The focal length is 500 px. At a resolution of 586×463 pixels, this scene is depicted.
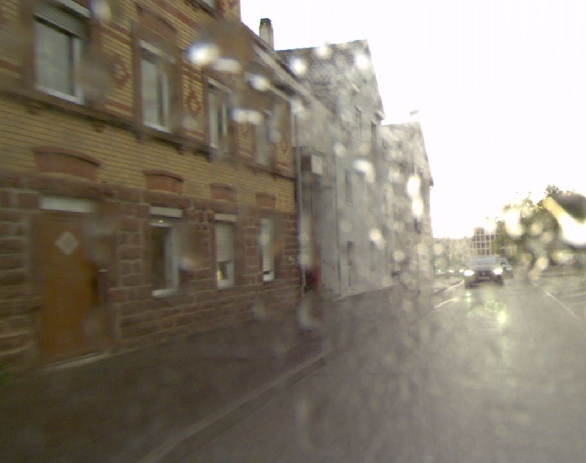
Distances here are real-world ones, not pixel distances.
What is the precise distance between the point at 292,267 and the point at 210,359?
6008 millimetres

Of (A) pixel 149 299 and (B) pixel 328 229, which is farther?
(B) pixel 328 229

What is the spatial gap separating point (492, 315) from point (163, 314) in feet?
22.4

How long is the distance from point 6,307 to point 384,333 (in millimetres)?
5894

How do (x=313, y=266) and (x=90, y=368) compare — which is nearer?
(x=90, y=368)

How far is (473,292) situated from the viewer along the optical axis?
59.6 feet

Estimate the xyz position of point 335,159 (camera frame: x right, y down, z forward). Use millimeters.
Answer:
(1635, -2468, 17666)

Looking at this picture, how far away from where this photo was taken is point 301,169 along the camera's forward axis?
18075 millimetres

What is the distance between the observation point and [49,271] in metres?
8.10

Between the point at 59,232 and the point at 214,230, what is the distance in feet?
12.0

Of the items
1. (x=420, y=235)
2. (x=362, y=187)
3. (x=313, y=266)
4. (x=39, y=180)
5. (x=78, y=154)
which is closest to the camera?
(x=39, y=180)

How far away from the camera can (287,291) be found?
1406 cm

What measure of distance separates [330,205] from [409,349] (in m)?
9.85

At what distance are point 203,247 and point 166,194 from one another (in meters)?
1.26

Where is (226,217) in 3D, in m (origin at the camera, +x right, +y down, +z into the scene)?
(-1.21, -0.29, 11.62)

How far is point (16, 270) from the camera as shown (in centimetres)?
745

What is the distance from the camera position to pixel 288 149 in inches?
579

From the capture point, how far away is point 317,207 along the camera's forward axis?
17.8 meters

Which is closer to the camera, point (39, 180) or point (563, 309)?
point (39, 180)

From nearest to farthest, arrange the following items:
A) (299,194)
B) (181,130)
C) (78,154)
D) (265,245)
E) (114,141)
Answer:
(78,154), (114,141), (181,130), (265,245), (299,194)

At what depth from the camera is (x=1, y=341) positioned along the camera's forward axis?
23.9 feet

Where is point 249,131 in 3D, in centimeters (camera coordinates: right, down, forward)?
(-82, -234, 1284)

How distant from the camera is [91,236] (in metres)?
8.68
